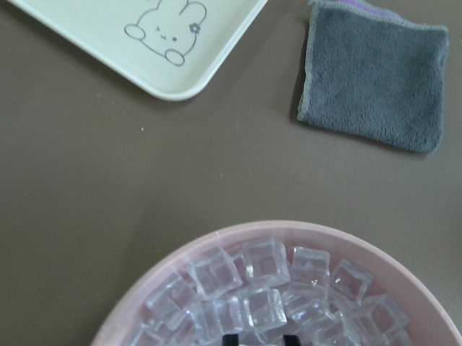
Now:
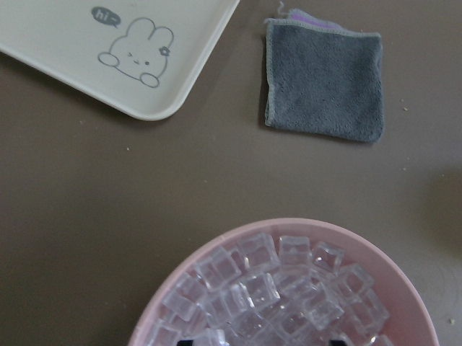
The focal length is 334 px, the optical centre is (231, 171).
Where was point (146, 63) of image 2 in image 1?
[174, 39]
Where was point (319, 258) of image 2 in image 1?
[339, 280]
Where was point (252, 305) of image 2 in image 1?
[251, 325]
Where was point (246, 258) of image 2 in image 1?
[251, 267]
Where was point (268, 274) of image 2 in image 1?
[275, 291]
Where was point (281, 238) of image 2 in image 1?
[296, 249]
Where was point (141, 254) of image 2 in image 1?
[140, 246]
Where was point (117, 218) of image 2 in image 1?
[119, 203]
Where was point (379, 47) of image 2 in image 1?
[444, 43]
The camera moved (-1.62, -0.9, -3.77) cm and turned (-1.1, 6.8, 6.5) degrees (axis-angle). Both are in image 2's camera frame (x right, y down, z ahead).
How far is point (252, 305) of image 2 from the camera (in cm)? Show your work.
In image 1: (251, 325)
Lens distortion: small
Corrected for the turn = (251, 325) rotated by (1.1, -6.8, -6.5) degrees = (228, 316)
Disparity in x = 228 - 252 = -24 px
Pixels from centre = 228 - 231 = -3 px
Depth = (focal length * move right - pixels from centre * move ahead) / disparity = (334 * (-1.62) - (-3) * (-3.77)) / (-24) = (-541.08 - 11.31) / (-24) = -552.39 / (-24) = 23.0 cm
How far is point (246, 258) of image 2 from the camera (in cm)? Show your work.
In image 1: (251, 267)
Lens distortion: small
Corrected for the turn = (251, 267) rotated by (1.1, -6.8, -6.5) degrees = (222, 259)
Disparity in x = 222 - 246 = -24 px
Pixels from centre = 222 - 231 = -9 px
Depth = (focal length * move right - pixels from centre * move ahead) / disparity = (334 * (-1.62) - (-9) * (-3.77)) / (-24) = (-541.08 - 33.93) / (-24) = -575.01 / (-24) = 24.0 cm
